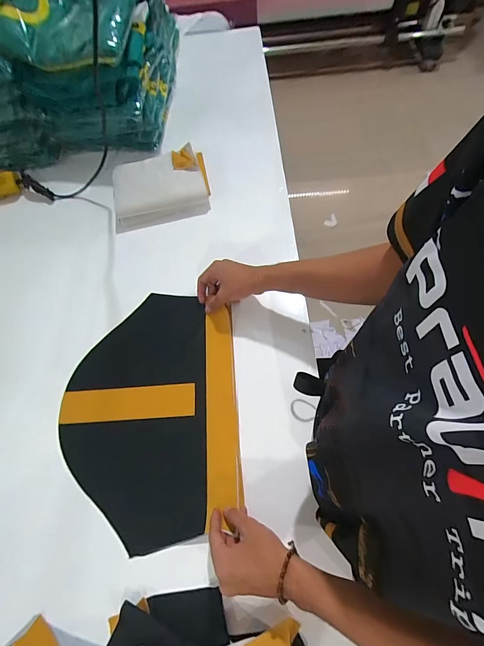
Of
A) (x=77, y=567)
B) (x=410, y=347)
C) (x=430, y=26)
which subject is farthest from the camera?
(x=430, y=26)

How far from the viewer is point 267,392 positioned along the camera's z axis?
56.3 cm

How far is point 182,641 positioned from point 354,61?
109.26 inches

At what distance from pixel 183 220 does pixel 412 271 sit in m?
0.60

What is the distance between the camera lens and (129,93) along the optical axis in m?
0.72

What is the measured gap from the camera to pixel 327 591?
13.54 inches

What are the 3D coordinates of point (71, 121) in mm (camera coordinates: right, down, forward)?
(-392, -464, 761)

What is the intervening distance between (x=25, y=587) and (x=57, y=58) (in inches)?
37.80

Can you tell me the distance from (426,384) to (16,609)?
23.54 inches

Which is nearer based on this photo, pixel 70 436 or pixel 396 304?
pixel 396 304

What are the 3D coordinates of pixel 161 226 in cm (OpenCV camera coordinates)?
(-18.6, -22.1, 75.7)

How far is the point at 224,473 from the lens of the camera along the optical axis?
501 mm

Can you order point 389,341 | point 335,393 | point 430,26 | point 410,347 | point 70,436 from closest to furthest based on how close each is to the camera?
point 410,347
point 389,341
point 335,393
point 70,436
point 430,26

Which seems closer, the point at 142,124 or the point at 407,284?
the point at 407,284

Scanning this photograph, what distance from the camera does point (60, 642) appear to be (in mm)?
433

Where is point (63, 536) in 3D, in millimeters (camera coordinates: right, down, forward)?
(-268, 320, 495)

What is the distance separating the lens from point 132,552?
0.47 meters

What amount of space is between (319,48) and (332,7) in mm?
248

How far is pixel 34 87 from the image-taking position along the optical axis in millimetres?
712

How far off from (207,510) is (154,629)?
0.491 feet

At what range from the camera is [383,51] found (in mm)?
2089

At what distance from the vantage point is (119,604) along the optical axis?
1.465 feet
